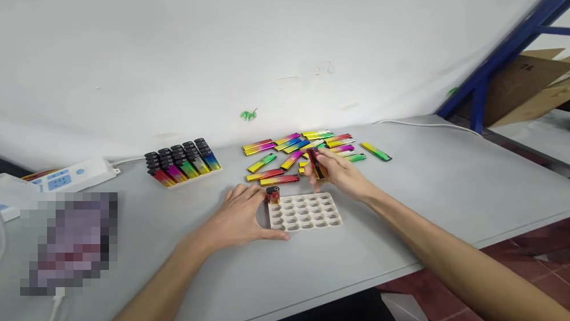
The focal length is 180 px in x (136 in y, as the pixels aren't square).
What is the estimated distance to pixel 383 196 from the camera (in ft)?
0.950

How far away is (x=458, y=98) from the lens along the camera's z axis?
56.0cm

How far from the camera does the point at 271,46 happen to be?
0.307 m

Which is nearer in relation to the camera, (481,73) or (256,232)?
(256,232)

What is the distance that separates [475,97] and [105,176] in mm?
982

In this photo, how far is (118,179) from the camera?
1.290ft

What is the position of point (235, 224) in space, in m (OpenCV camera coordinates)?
(-0.071, 0.118, 0.268)

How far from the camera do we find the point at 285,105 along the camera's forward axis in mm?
415

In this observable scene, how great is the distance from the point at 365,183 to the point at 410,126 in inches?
17.68

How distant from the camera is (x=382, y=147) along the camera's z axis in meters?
0.646

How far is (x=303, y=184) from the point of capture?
1.274 feet

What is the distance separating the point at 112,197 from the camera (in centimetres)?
33.4

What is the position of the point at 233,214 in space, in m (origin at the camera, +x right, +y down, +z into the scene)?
(-0.076, 0.103, 0.275)

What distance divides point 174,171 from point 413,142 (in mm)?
692

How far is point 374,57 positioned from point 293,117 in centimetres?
23.3

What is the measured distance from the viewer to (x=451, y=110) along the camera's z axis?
1.987 ft

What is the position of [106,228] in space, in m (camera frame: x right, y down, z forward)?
(-0.327, 0.161, 0.339)

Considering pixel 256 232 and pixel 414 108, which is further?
pixel 414 108

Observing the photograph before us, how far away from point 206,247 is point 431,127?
0.705 m

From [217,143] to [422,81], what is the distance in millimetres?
572

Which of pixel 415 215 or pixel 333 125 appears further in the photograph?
pixel 333 125
